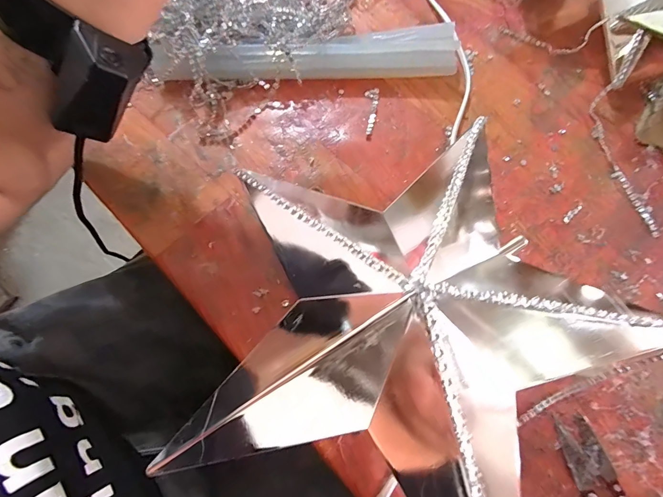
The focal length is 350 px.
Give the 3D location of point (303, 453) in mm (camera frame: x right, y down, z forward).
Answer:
(-23, 179, 315)

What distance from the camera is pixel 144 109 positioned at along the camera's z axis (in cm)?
32.8

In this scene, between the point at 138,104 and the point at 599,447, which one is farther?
the point at 138,104

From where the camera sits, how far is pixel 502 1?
0.342 metres

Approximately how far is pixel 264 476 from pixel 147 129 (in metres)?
0.321

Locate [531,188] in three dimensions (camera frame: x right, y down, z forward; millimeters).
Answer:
(166, -50, 275)

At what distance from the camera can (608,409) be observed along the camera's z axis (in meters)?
0.220

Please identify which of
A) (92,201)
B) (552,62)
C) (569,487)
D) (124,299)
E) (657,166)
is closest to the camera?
(569,487)

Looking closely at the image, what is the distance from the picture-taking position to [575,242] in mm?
257

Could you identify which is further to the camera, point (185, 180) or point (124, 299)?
point (124, 299)

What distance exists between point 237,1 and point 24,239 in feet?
4.286

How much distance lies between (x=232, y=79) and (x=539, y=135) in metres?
0.278

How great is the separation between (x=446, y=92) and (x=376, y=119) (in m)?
0.072

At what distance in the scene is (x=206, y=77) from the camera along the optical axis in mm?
316

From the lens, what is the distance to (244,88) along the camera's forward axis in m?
0.324

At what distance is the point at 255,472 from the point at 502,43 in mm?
461

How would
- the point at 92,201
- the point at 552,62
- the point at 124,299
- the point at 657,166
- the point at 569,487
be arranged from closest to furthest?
the point at 569,487 → the point at 657,166 → the point at 552,62 → the point at 124,299 → the point at 92,201

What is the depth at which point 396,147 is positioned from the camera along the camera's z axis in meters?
0.294

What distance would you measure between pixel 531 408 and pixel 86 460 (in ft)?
0.875

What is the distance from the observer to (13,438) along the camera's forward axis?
0.581 ft

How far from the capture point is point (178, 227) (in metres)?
0.286

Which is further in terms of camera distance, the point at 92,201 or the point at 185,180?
the point at 92,201

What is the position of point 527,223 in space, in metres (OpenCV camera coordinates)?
(0.156, -0.021, 0.266)
